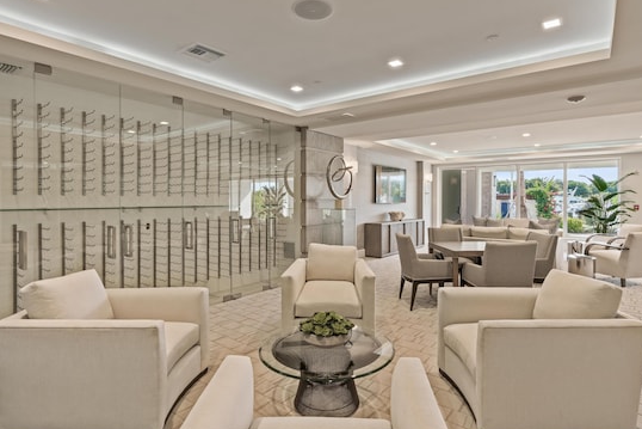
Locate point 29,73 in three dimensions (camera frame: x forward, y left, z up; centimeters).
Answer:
(345, 264, 128)

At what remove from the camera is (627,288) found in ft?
18.1

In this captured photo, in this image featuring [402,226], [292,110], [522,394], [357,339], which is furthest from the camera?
[402,226]

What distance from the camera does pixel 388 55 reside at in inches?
141

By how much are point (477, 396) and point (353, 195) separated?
20.7 ft

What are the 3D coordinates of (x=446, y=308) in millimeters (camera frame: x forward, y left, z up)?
(2706, -914, -680)

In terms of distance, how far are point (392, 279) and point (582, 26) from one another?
169 inches

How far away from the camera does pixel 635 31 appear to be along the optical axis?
2.55 meters

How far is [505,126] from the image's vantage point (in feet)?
19.2

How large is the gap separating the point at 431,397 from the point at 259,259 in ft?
15.5

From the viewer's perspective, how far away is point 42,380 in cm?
202

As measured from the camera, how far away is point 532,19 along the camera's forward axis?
2815mm

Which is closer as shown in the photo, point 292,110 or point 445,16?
point 445,16

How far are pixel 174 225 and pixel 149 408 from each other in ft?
9.80

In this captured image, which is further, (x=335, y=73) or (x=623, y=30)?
(x=335, y=73)

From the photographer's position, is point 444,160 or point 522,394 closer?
point 522,394

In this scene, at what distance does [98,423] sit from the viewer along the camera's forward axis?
6.76 feet

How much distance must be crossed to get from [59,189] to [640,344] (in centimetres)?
471

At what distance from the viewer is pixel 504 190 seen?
1096 cm

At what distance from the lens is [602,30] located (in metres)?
2.94

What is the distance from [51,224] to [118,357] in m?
2.42

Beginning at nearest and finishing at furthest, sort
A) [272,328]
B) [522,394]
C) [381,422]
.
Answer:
[381,422] → [522,394] → [272,328]

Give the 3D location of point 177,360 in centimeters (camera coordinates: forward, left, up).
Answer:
(245, 91, -92)
